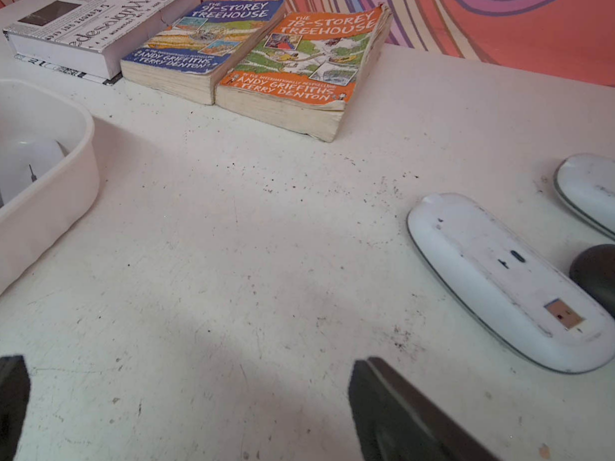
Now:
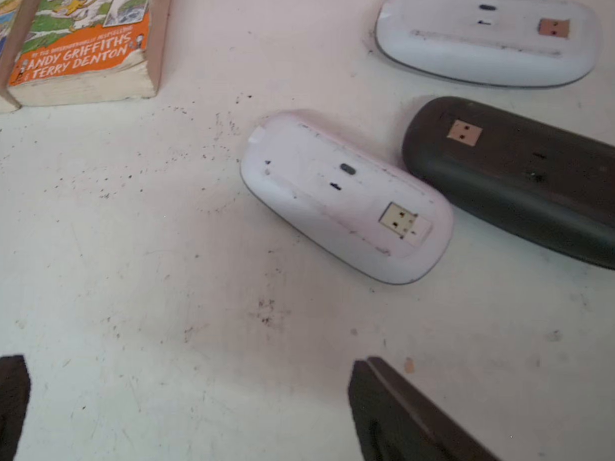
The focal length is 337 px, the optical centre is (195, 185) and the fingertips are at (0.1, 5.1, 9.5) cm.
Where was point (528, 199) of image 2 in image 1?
out of view
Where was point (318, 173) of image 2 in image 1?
[488, 247]
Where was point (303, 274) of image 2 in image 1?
[443, 325]
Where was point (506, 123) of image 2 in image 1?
out of view
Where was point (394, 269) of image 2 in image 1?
[551, 353]
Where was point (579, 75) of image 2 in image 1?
out of view
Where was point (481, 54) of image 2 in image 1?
out of view
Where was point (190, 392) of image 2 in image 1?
[312, 367]
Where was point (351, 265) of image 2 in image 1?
[500, 336]
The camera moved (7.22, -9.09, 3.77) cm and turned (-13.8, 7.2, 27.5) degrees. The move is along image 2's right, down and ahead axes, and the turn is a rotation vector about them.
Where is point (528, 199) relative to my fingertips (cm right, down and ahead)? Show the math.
Same point in image 1: out of view, so can't triangulate
Depth by eye ≈ 15.6 cm
Right of the camera = (x - centre x) × depth / focal length = (528 - 195) × 15.6 / 337 = 15.4 cm
Down from the camera = (y - centre y) × depth / focal length = (199 - 185) × 15.6 / 337 = 0.6 cm
From the fingertips = (right, down, depth) - fingertips = (15.4, 0.6, 15.6) - (0.1, 5.1, 9.5) = (15.3, -4.5, 6.1) cm
Between the fingers? no
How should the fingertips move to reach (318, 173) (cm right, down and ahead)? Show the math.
Same point in image 1: (488, 247)
Lens distortion: small
Corrected for the turn = (488, 247) rotated by (13.8, -7.2, -27.5) degrees = (407, 43)
Disparity in y = 43 - 173 = -130 px
Pixels from centre = 43 - 185 = -142 px
Depth = (focal length × move down - pixels from centre × move ahead) / disparity = (337 × (-9.09) - (-142) × 3.77) / (-130) = (-3063.33 - (-535.34)) / (-130) = -2527.99 / (-130) = 19.4 cm
Right of the camera = (x - centre x) × depth / focal length = (318 - 195) × 19.4 / 337 = 7.1 cm
Down from the camera = (y - centre y) × depth / focal length = (173 - 185) × 19.4 / 337 = -0.7 cm
From the fingertips = (right, down, depth) - fingertips = (7.1, -0.7, 19.4) - (0.1, 5.1, 9.5) = (7.0, -5.8, 9.9) cm
Between the fingers? no
